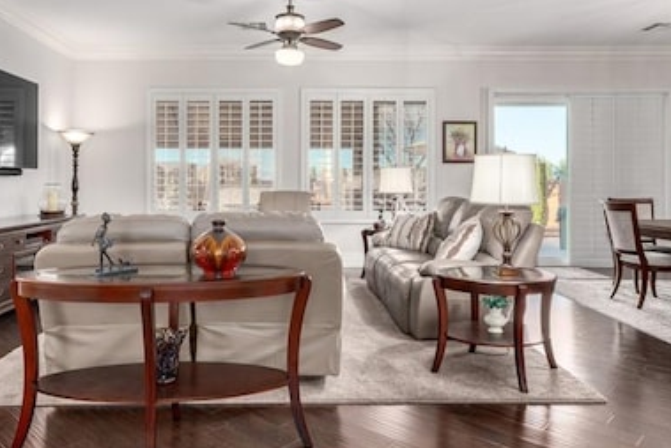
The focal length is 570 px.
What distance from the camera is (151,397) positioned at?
2.18 metres

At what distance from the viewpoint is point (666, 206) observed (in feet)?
25.2

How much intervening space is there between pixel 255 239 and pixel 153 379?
41.8 inches

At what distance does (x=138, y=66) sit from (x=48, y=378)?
5.65 metres

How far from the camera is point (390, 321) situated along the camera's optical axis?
4.61 meters

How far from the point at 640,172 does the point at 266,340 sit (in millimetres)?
6485

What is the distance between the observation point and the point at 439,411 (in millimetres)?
2904

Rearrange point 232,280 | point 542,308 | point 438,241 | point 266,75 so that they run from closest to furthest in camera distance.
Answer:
point 232,280, point 542,308, point 438,241, point 266,75

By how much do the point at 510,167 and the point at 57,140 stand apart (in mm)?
5661

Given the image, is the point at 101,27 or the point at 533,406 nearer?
the point at 533,406

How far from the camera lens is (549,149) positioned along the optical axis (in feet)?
25.5

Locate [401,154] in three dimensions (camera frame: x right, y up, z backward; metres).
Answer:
(0.85, 0.93, -7.55)

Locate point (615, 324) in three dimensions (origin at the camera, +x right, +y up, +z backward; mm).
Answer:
(2169, -772, -4697)

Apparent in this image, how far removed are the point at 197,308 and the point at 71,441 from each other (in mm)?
821

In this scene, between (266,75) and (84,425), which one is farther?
(266,75)

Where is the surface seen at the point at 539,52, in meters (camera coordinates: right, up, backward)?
(2.63, 2.25, -7.44)

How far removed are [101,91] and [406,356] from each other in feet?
18.3

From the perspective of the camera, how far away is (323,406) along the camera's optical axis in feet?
9.58

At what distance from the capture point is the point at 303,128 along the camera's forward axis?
7386 millimetres

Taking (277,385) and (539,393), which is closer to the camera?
(277,385)

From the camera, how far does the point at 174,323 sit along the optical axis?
2675 mm

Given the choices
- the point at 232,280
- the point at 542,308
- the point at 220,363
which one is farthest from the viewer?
the point at 542,308

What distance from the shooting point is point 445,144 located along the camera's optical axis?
297 inches
